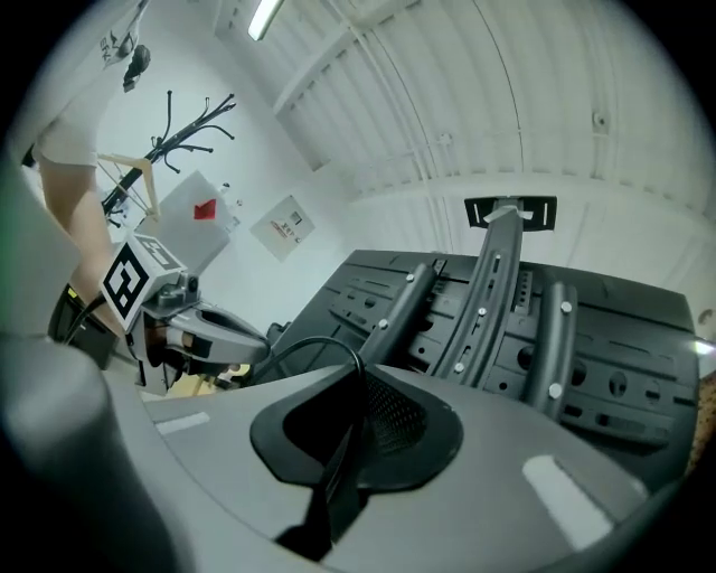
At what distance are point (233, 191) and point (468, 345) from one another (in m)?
1.629

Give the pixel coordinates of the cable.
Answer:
(318, 339)

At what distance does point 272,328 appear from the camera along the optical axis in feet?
5.873

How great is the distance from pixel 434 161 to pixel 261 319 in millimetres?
2355

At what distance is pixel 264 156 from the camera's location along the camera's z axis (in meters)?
1.394

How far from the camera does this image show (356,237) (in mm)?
2455

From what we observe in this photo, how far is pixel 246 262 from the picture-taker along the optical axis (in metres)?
1.494

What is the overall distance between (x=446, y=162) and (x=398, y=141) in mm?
486

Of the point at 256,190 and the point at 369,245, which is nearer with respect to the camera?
the point at 256,190

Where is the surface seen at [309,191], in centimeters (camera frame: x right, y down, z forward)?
(-58.8, -107.7, 178.4)

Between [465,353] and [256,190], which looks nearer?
[465,353]

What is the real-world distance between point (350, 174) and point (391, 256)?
1.850m

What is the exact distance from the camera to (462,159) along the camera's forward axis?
107.9 centimetres

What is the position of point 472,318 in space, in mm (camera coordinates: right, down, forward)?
(164, 50, 217)

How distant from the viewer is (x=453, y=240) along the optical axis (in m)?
1.815

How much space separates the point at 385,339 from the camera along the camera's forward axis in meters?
0.230

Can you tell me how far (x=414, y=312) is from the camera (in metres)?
0.252

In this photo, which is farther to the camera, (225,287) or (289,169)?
(289,169)
